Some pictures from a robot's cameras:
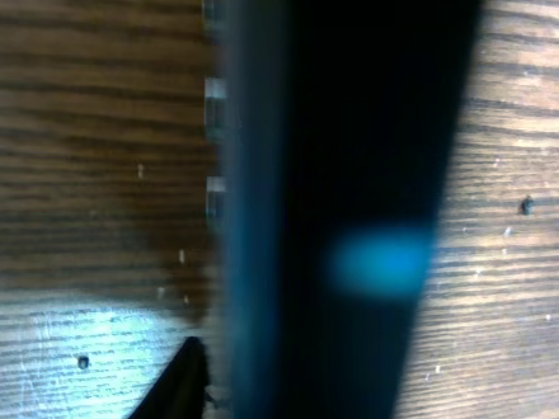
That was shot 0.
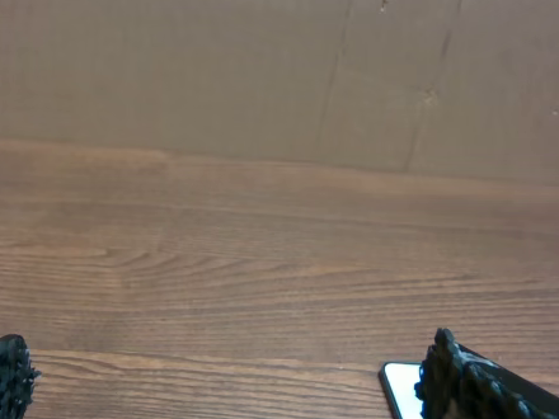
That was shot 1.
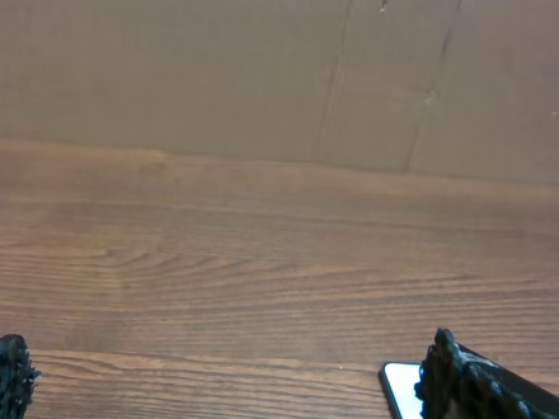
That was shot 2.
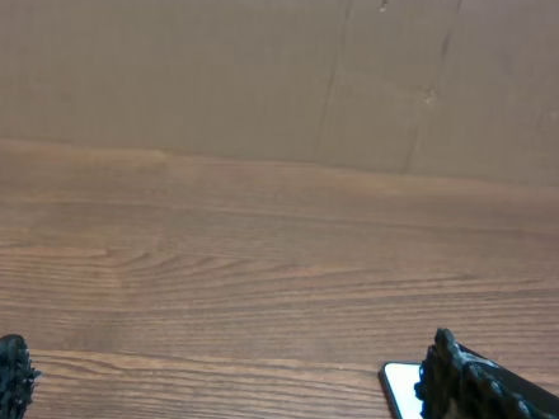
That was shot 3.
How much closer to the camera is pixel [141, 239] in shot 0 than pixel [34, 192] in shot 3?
0.357 m
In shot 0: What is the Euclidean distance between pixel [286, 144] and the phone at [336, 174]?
about 0.015 m
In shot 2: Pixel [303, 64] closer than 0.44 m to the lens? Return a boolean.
false
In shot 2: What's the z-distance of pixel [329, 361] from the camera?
about 0.315 m
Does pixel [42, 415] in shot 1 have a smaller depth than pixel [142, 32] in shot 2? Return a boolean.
true
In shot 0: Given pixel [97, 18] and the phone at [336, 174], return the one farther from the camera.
the phone at [336, 174]
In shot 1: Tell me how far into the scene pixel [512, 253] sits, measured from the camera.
about 0.497 m
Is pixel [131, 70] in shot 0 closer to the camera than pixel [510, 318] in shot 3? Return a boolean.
true
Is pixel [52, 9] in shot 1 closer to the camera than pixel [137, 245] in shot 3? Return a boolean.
false
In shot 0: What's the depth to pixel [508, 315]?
about 0.145 m
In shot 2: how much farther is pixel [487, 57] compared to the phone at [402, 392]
about 0.299 m
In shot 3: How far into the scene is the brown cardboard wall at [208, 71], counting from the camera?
about 0.547 m
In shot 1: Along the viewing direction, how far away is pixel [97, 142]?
about 0.571 m
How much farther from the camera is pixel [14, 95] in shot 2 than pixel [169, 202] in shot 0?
0.432 m
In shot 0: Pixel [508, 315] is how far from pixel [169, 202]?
about 0.120 m
